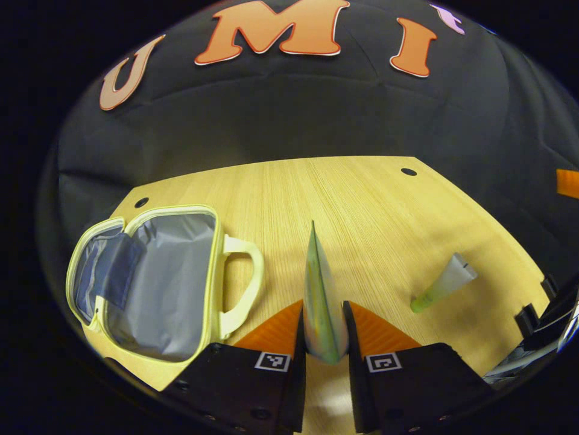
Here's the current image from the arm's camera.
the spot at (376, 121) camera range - 50.7 cm
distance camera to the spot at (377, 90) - 42.1 cm
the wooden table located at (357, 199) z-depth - 41.6 cm
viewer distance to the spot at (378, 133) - 54.5 cm
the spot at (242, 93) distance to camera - 41.2 cm
